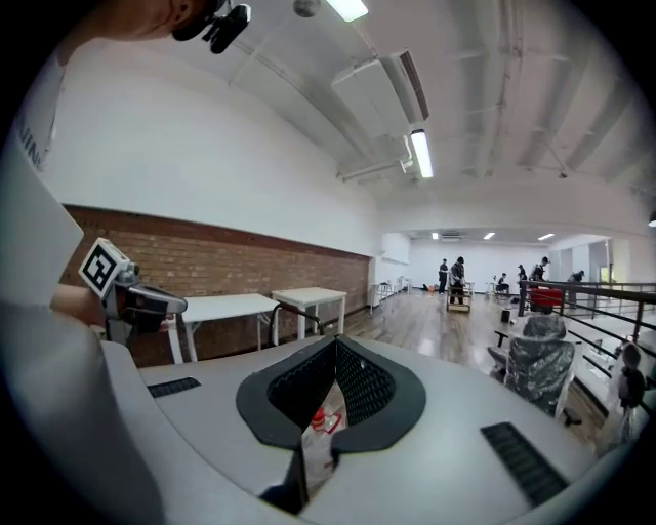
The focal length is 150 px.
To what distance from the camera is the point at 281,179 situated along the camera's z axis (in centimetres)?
166.5

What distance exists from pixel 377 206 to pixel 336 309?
9.355 ft

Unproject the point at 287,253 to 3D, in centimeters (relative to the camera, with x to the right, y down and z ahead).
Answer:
(-64.6, -9.6, 196.2)

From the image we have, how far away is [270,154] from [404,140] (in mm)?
1627

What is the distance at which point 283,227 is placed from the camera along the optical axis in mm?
1740

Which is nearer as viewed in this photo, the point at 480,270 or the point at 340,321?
the point at 340,321

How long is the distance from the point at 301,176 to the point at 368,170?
1.15m

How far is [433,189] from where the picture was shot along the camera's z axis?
3122 millimetres

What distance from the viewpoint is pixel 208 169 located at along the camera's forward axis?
101.5cm

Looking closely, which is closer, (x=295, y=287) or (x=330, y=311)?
(x=295, y=287)

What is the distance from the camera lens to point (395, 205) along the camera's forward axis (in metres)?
3.69

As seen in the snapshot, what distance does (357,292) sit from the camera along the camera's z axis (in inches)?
139.51

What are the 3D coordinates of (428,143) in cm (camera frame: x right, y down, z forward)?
(158.6, -204.4, 205.6)

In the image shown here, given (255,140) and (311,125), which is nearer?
(255,140)

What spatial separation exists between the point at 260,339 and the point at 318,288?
41.69 inches

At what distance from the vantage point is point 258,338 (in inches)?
58.53

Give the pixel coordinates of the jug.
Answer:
(320, 436)

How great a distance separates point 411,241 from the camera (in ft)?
21.36
